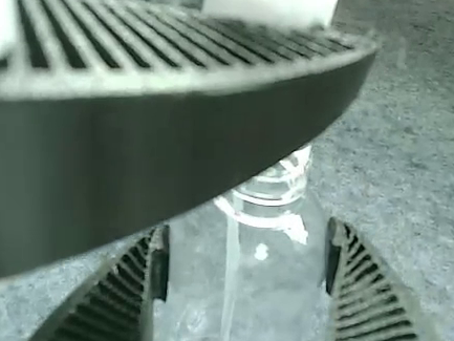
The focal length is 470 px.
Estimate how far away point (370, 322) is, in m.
0.091
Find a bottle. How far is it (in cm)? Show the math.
Pixel: (246, 258)
Edge pixels: (168, 269), (324, 271)
Apparent span = sqrt((324 - 168)^2 + (271 - 269)^2) = 156 px
Real span: about 4.0 cm
Depth = focal length * real span / apparent span = 470 * 4.0 / 156 = 12.1 cm
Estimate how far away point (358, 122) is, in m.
0.280
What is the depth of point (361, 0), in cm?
38.6
